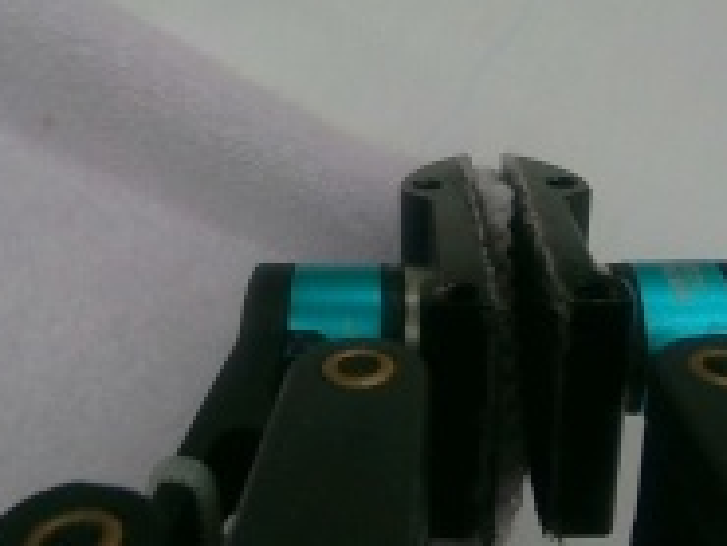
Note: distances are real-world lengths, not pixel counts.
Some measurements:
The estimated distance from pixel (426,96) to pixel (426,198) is 5.6 centimetres.
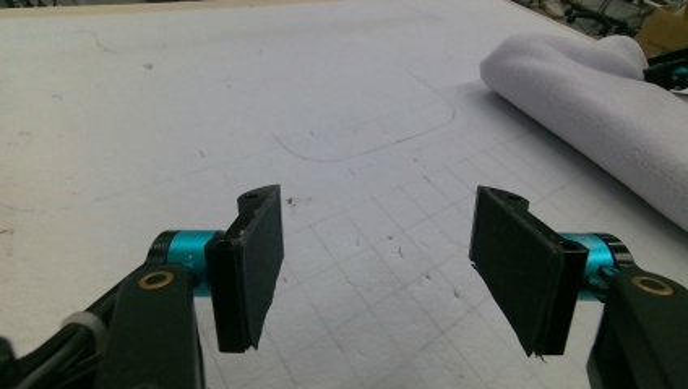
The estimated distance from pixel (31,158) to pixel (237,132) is 9.8 centimetres.
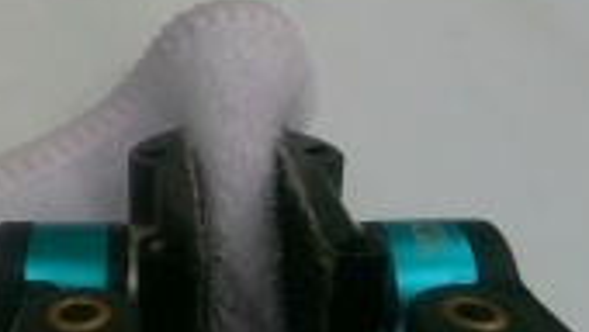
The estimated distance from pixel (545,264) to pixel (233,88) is 13.0 centimetres.
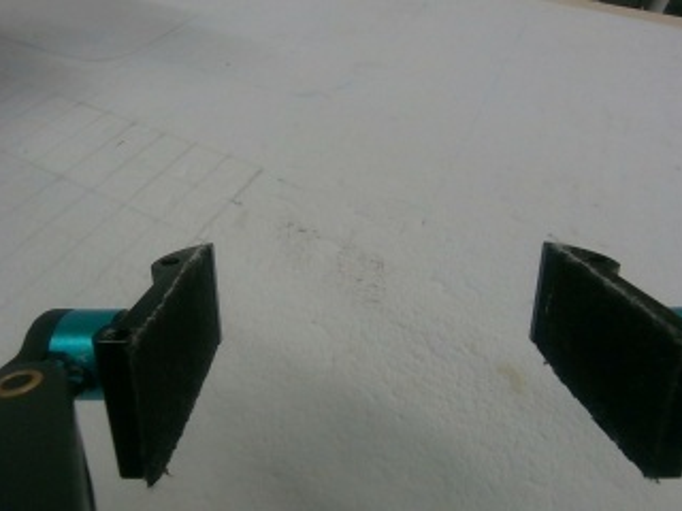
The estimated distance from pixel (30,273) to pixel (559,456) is 18.9 centimetres.
